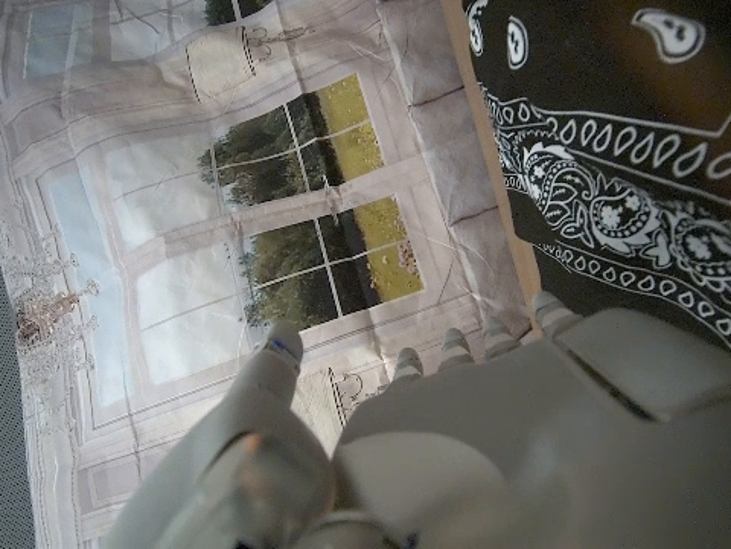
Q: Give the depth of pixel (256, 134) relative to the camera.
A: 58.1 cm
Q: What's the camera depth reading for pixel (611, 296)?
A: 18.3 cm
Q: Work out whether pixel (453, 293) or pixel (171, 144) is the more distant one.
A: pixel (171, 144)
Q: Please compute the straight-line distance between pixel (14, 406) and pixel (171, 144).
A: 48.9 cm
Q: I want to know how far pixel (308, 307) is from the camera.
A: 49.0 cm
